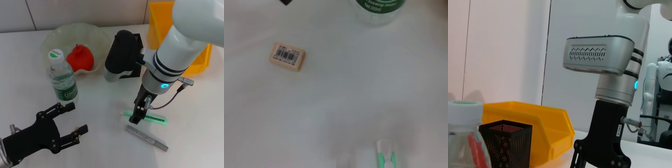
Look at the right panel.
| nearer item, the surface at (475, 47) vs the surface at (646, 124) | The surface at (475, 47) |
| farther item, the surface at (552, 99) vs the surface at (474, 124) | The surface at (552, 99) |
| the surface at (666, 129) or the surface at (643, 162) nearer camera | The surface at (643, 162) |
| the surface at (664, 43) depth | 233.1 centimeters |
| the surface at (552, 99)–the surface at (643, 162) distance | 43.7 centimeters |
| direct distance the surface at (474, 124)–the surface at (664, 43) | 251.7 centimeters |
